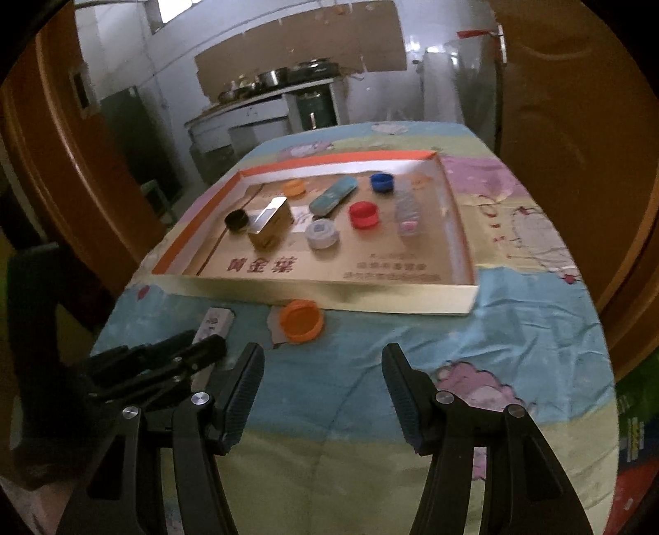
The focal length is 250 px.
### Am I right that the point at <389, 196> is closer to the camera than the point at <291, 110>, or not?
Yes

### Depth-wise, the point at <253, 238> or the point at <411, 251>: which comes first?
The point at <411, 251>

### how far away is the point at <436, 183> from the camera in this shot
Roughly 10.6in

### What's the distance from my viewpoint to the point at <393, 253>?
Roughly 8.4in

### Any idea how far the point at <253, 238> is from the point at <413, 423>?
Roughly 9.0in

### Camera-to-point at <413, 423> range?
Roughly 2.8in

